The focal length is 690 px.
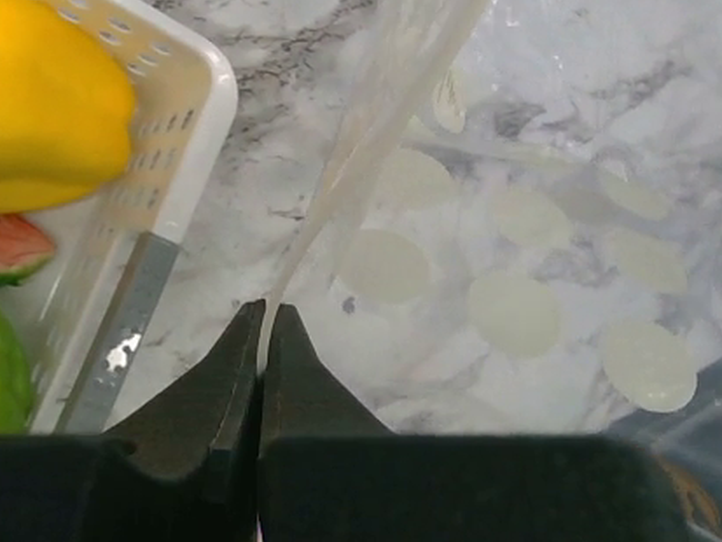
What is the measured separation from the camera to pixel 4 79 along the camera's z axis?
192 millimetres

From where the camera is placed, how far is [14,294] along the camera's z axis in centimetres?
26.6

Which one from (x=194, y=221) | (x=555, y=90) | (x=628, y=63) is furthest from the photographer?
(x=628, y=63)

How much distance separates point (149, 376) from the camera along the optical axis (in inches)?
11.77

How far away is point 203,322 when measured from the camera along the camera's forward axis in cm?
31.0

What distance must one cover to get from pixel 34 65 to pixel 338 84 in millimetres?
164

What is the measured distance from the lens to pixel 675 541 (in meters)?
0.03

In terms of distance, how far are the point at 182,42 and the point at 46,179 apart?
66 mm

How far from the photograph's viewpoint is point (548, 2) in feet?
1.32

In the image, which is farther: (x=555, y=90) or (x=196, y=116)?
(x=555, y=90)

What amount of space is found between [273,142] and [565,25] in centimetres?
20.3

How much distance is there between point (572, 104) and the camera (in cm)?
40.3

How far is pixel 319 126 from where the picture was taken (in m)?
0.33

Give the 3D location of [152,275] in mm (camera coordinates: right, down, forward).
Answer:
(-66, 1, 214)

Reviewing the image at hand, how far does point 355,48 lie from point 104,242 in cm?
16.4

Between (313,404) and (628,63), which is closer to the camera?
(313,404)

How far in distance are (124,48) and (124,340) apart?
0.331 feet

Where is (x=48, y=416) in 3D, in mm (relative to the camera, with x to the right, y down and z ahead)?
(-103, 48, 220)

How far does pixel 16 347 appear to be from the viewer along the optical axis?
0.22 metres

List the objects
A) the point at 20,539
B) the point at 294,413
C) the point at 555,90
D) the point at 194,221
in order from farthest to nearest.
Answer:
1. the point at 555,90
2. the point at 194,221
3. the point at 294,413
4. the point at 20,539

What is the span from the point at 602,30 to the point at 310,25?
0.647 feet

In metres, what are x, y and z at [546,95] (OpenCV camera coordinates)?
(0.105, -0.101, 0.396)

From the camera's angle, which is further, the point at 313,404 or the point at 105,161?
the point at 105,161
